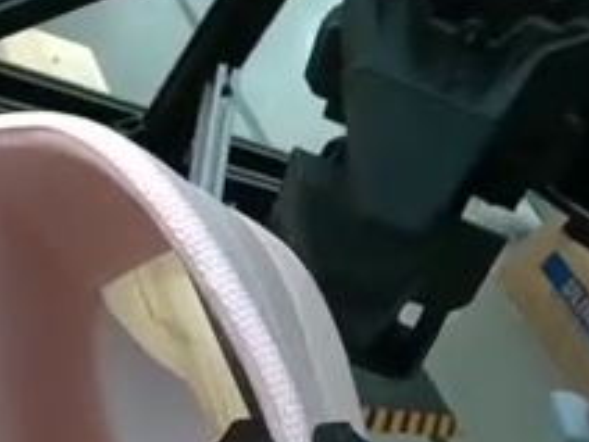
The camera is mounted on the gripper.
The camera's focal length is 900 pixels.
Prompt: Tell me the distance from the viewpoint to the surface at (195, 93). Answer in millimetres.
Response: about 691 mm

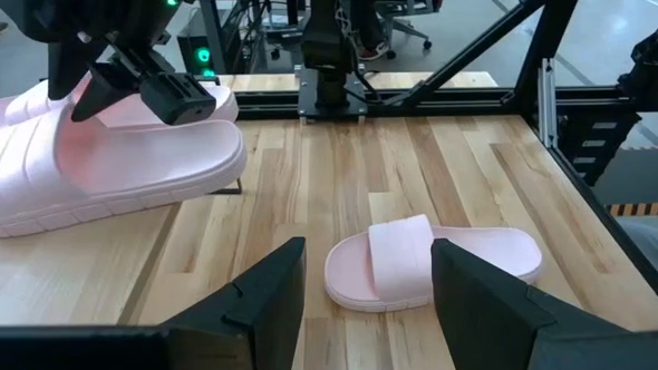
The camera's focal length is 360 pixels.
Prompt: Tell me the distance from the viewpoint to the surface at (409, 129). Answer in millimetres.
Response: about 660 mm

